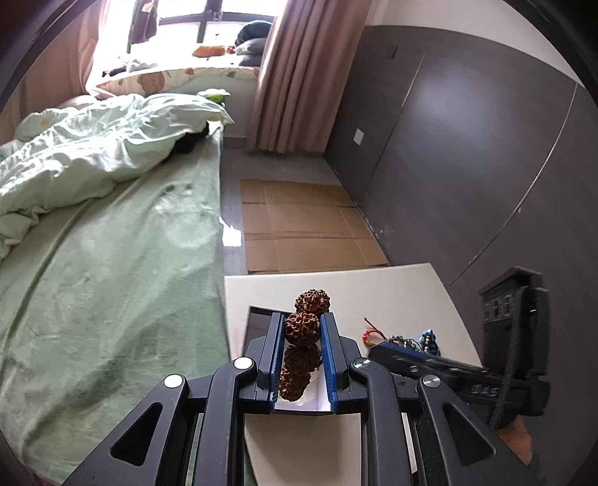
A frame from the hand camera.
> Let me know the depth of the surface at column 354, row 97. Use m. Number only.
1.220
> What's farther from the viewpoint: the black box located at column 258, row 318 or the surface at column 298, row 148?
surface at column 298, row 148
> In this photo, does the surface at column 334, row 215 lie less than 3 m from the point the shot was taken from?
yep
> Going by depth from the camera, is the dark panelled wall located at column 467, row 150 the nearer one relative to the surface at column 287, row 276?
nope
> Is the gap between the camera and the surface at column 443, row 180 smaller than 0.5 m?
nope
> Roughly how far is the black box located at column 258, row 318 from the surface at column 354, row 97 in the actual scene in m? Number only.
1.551
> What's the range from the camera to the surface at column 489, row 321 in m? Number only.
0.150
